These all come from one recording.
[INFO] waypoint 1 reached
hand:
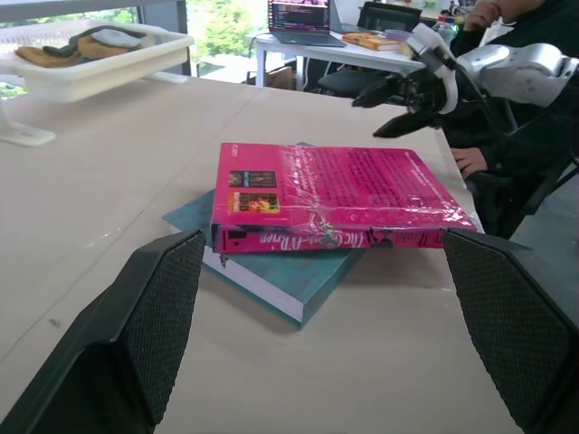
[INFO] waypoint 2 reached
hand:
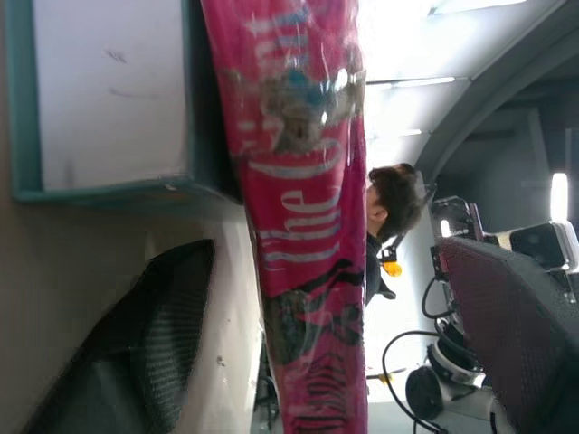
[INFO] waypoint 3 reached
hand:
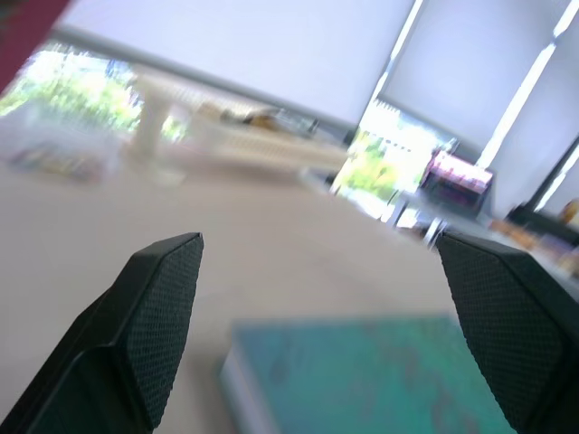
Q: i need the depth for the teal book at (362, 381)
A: 21.3 cm.
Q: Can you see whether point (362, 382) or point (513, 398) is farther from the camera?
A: Point (362, 382), by depth.
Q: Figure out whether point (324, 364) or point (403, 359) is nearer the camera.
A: The nearer one is point (324, 364).
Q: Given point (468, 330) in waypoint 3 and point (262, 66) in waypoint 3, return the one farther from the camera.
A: Point (262, 66) in waypoint 3, by depth.
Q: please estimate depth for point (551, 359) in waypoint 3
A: Around 6.1 cm.
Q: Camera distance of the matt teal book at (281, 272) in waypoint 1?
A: Estimated at 27.5 cm.
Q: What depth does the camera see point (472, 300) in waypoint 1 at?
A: I'd estimate 8.6 cm.
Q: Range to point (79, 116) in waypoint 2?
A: It's about 6.3 cm away.
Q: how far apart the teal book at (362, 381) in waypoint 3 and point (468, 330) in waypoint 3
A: It comes to 14.6 cm.
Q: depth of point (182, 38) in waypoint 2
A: 5.9 cm or so.
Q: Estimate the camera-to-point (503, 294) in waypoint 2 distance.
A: Looks like 7.2 cm.
